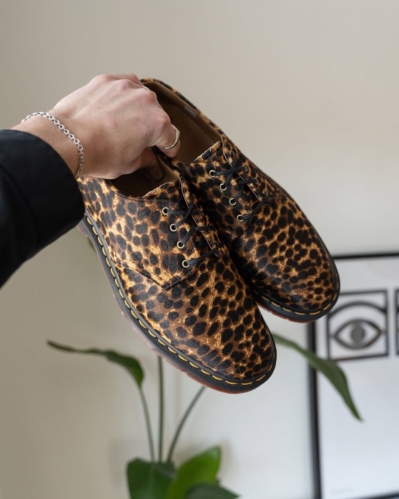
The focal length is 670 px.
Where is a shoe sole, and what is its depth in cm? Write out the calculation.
Pixel: (155, 336)
Endpoints: (78, 228), (241, 393)
Size in the image = √((241 − 78)² + (393 − 228)²) = 232 px
True size ≈ 21.6 cm
Depth = focal length × true size ÷ size in the image = 670 × 21.6 ÷ 232 = 62.4 cm
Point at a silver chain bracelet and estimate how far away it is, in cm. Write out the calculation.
Pixel: (67, 133)
Endpoints: (40, 111), (82, 165)
Size in the image = √((82 − 40)² + (165 − 111)²) = 68 px
True size ≈ 5.6 cm
Depth = focal length × true size ÷ size in the image = 670 × 5.6 ÷ 68 = 55.2 cm
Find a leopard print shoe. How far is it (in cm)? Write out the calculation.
Pixel: (251, 216)
Endpoints: (149, 78), (323, 314)
Size in the image = √((323 − 149)² + (314 − 78)²) = 293 px
True size ≈ 29.1 cm
Depth = focal length × true size ÷ size in the image = 670 × 29.1 ÷ 293 = 66.5 cm
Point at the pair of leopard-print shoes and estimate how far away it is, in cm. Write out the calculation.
Pixel: (208, 253)
Endpoints: (143, 81), (270, 373)
Size in the image = √((270 − 143)² + (373 − 81)²) = 318 px
True size ≈ 30.2 cm
Depth = focal length × true size ÷ size in the image = 670 × 30.2 ÷ 318 = 63.6 cm
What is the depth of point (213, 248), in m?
0.619
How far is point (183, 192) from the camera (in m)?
0.619
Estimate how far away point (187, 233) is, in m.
0.613
